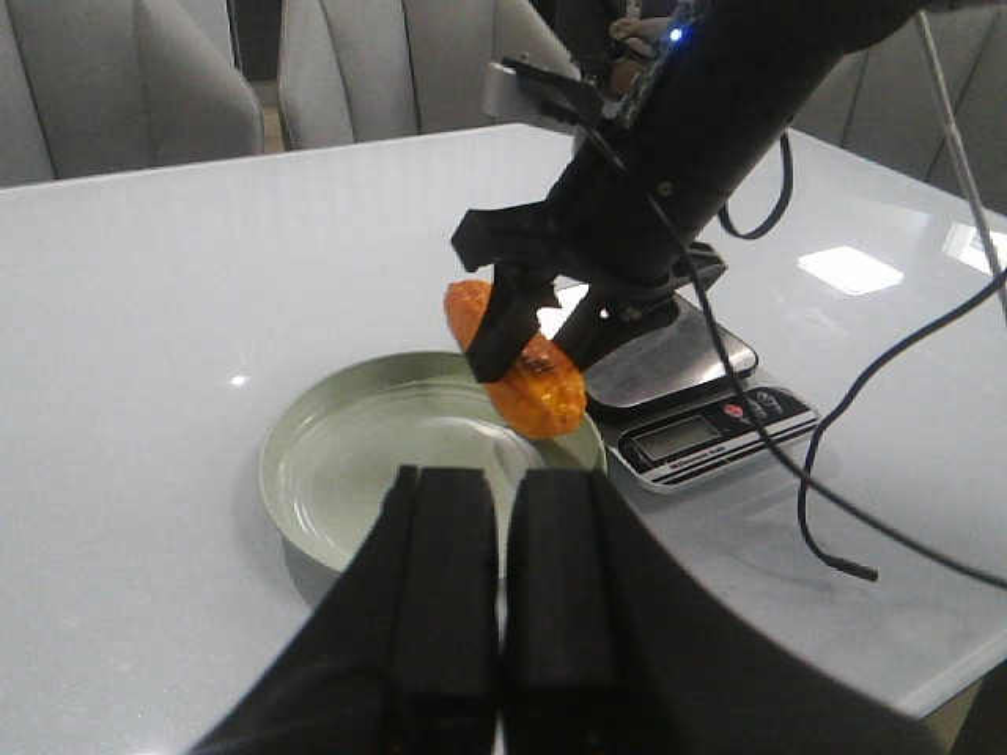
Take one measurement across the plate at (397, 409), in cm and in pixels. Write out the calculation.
Actual size ≈ 19.4 cm
Opposite edges: (261, 459), (603, 465)
Apparent size = sqrt((603 - 261)^2 + (465 - 459)^2) = 342 px
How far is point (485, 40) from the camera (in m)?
1.239
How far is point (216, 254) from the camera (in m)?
0.691
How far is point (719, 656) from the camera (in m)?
0.070
